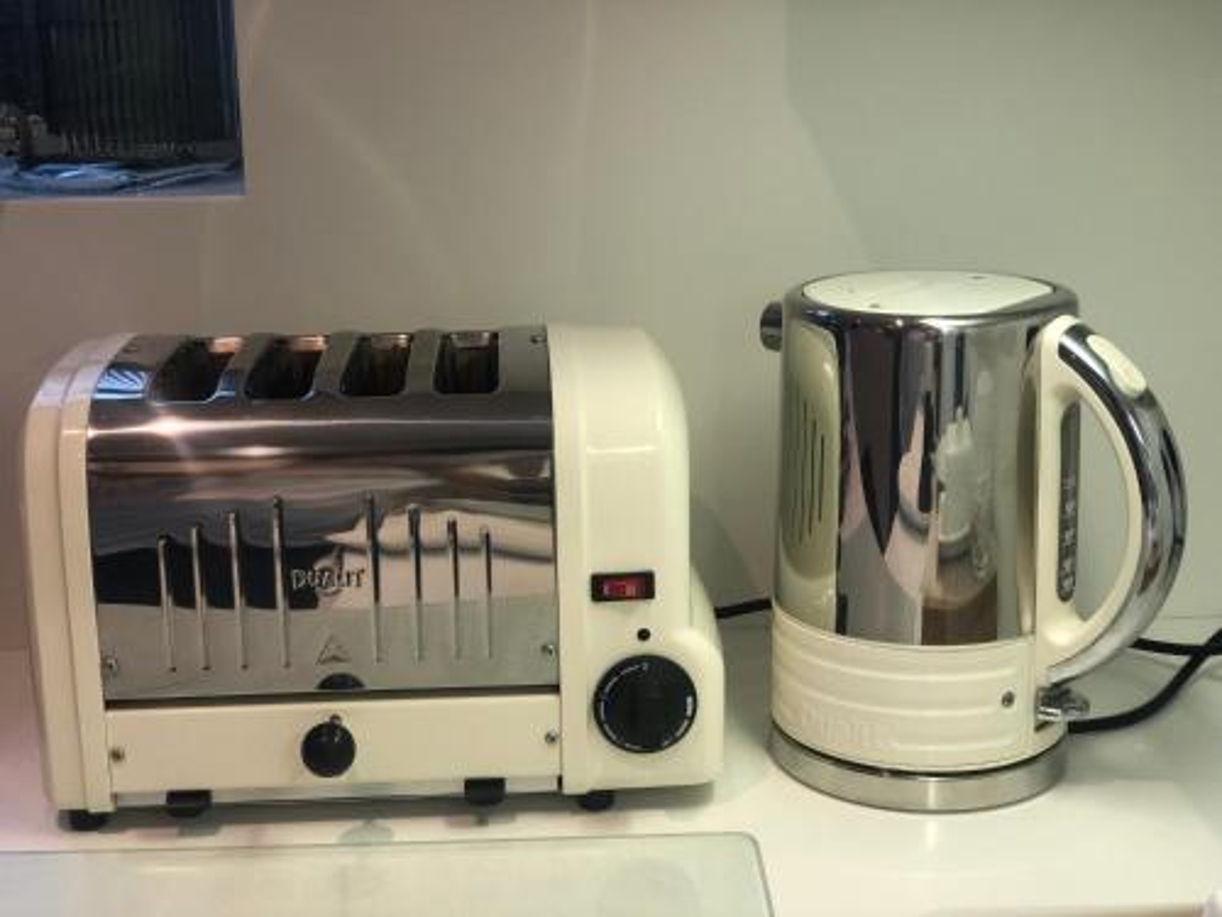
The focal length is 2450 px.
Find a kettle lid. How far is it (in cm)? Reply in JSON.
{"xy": [929, 294], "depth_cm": 120.1}
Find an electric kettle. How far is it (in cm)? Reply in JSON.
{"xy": [951, 531], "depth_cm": 117.6}
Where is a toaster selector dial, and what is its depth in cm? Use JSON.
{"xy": [646, 703], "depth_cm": 117.9}
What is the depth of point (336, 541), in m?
1.162
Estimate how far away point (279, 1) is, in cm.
135.2
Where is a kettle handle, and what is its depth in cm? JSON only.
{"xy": [1054, 492], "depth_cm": 117.5}
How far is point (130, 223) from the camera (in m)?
1.383
